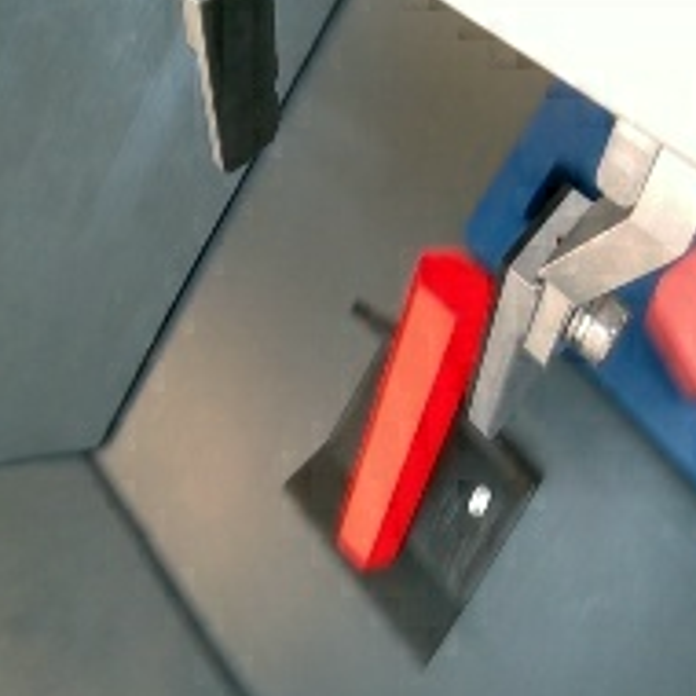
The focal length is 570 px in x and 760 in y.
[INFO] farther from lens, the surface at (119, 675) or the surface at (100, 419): The surface at (100, 419)
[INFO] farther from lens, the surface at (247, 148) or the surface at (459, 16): The surface at (459, 16)
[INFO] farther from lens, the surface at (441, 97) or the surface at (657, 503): The surface at (441, 97)
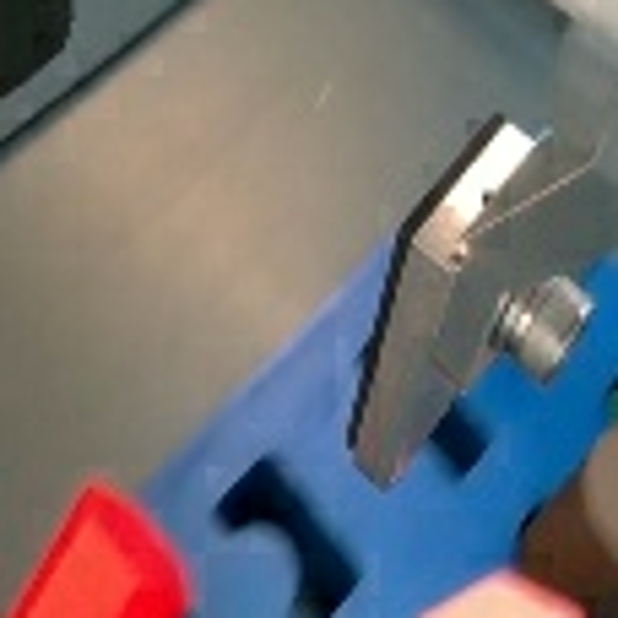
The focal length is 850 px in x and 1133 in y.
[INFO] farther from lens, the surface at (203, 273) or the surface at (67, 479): The surface at (203, 273)
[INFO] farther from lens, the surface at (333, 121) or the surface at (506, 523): The surface at (333, 121)
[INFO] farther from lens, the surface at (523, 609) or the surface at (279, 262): The surface at (279, 262)
